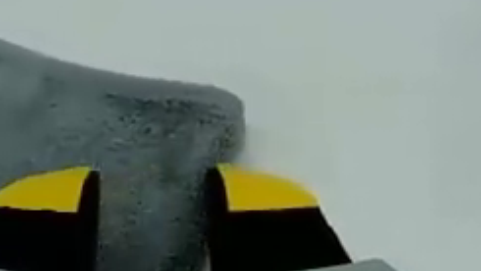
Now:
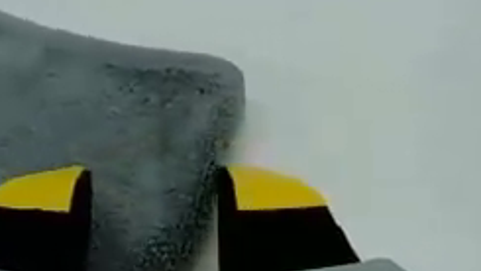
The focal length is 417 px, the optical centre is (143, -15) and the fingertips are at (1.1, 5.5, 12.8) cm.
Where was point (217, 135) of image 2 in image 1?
[218, 164]
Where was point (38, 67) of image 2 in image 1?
[38, 97]
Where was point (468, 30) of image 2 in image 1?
[459, 48]
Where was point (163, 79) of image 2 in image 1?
[165, 110]
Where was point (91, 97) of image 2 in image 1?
[93, 128]
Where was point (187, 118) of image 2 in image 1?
[189, 148]
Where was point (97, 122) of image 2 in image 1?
[99, 154]
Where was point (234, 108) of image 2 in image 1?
[235, 137]
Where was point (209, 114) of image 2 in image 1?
[210, 145]
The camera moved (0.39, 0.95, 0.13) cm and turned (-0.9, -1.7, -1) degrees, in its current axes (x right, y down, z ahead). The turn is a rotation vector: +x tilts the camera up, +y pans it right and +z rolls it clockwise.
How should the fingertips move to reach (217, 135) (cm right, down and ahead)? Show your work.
In image 1: (218, 164)
Lens distortion: too large to triangulate
Estimated depth ≈ 13.3 cm
Right of the camera ≈ 2.5 cm
Down from the camera ≈ 5.1 cm
From the fingertips = (right, down, depth) − fingertips = (2.5, 5.1, 13.3) − (1.1, 5.5, 12.8) = (1.4, -0.4, 0.5) cm
Between the fingers? maybe
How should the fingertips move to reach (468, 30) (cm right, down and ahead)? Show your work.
In image 1: (459, 48)
Lens distortion: too large to triangulate
Estimated depth ≈ 16.1 cm
Right of the camera ≈ 16.3 cm
Down from the camera ≈ 2.3 cm
From the fingertips = (right, down, depth) − fingertips = (16.3, 2.3, 16.1) − (1.1, 5.5, 12.8) = (15.2, -3.2, 3.3) cm
Between the fingers? no
